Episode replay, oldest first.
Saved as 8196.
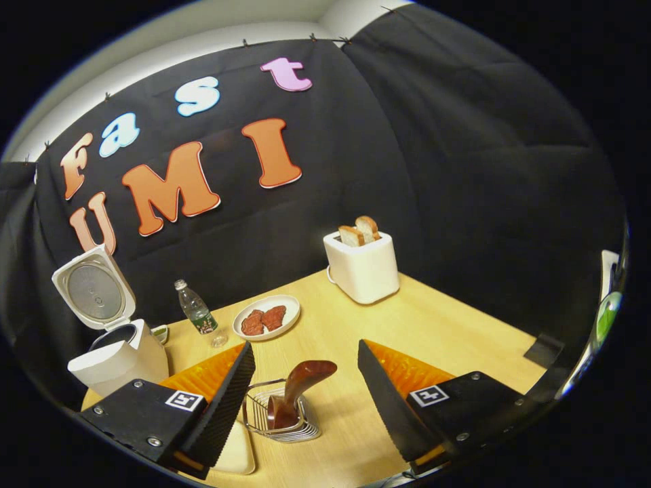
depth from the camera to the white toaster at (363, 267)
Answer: 469 mm
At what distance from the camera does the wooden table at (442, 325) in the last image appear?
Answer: 355 mm
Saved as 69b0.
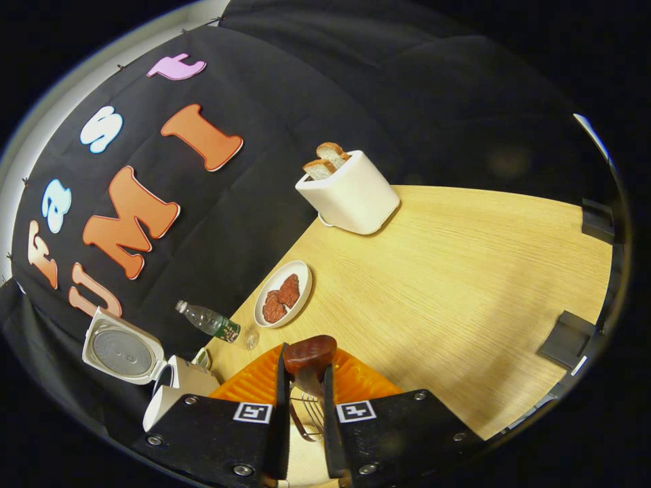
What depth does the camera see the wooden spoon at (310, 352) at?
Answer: 102 mm
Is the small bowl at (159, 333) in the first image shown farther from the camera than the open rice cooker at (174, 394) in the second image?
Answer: yes
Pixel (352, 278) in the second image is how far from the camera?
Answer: 409 mm
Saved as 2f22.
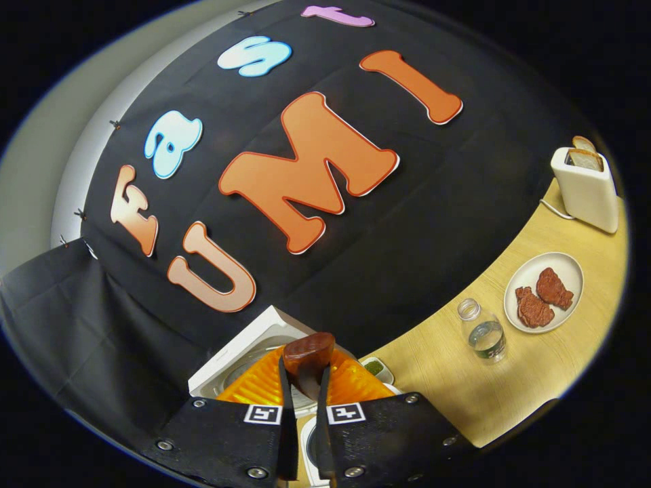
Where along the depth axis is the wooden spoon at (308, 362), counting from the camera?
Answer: 97 mm
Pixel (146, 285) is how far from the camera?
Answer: 662 mm
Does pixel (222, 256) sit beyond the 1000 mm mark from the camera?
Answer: no
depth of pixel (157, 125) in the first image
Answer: 542 mm
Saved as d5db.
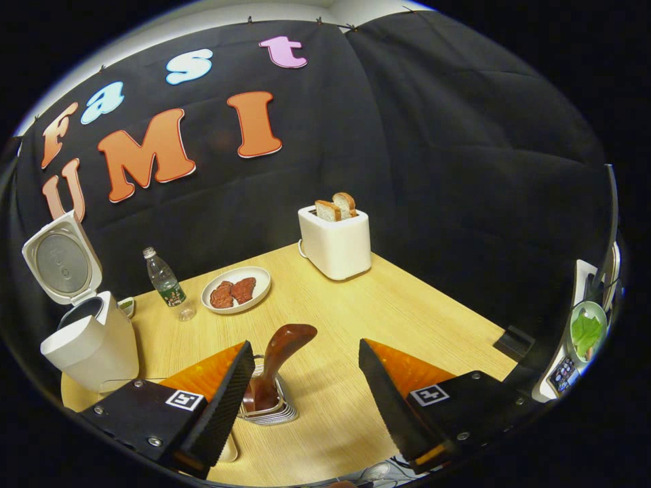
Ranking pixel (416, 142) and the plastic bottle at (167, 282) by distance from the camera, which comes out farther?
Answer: pixel (416, 142)
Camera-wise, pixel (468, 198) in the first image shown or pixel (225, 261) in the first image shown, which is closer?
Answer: pixel (468, 198) in the first image shown
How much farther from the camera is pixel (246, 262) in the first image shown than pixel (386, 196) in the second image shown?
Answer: 373 mm
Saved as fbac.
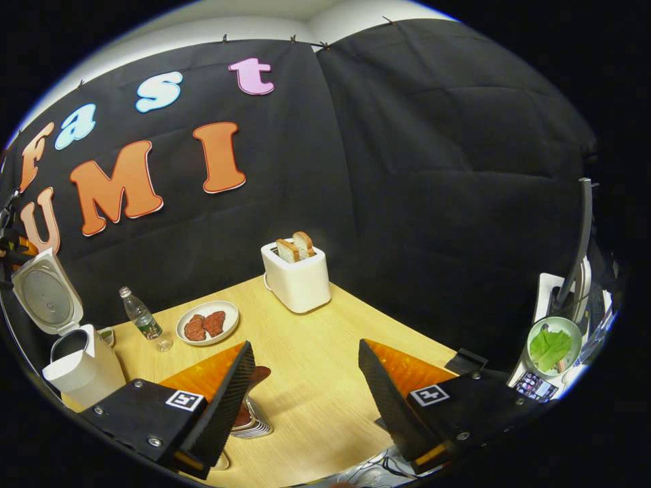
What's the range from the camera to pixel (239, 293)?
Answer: 686 mm
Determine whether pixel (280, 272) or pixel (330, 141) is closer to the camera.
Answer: pixel (280, 272)
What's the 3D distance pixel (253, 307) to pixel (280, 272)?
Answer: 189 mm
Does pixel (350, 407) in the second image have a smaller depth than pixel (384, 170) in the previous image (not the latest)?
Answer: yes
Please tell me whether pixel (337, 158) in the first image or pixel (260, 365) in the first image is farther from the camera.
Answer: pixel (337, 158) in the first image
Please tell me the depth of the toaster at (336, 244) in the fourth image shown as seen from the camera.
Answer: 478 mm
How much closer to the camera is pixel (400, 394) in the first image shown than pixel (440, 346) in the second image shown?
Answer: 132 mm
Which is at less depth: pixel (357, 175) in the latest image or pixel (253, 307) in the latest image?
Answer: pixel (253, 307) in the latest image
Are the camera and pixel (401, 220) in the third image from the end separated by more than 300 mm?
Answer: yes
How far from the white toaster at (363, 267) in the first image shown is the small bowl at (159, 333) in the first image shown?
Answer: 755 mm
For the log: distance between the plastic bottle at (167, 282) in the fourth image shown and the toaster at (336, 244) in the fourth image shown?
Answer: 407 mm
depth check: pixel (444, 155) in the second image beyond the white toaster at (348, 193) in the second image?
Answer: yes
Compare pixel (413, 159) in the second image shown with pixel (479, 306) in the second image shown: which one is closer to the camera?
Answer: pixel (479, 306) in the second image shown
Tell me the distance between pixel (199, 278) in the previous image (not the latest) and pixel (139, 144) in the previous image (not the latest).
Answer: 603 mm
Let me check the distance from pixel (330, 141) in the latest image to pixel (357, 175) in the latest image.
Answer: 223 mm
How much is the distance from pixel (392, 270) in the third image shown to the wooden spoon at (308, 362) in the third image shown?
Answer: 495 mm
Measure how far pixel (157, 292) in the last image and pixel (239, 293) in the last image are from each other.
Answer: 356 mm
